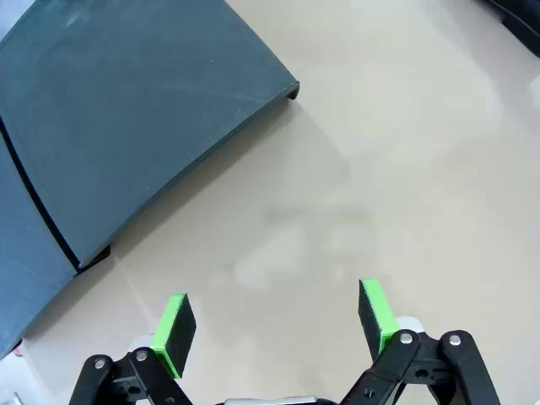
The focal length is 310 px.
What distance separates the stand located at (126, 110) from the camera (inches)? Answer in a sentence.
The z-distance from the camera to the stand located at (126, 110) is 7.8 in.

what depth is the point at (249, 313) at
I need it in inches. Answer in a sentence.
The camera is separated from the point at (249, 313) by 9.6 in.

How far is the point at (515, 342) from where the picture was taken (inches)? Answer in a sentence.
Relative to the camera, the point at (515, 342) sits at a depth of 7.9 in.

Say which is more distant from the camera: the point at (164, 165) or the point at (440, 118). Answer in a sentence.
Out of the point at (164, 165) and the point at (440, 118), the one further from the camera is the point at (440, 118).

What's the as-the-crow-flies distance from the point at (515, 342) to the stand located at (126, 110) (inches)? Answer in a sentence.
Taking depth into account, the point at (515, 342) and the stand located at (126, 110) are 15.3 in apart.

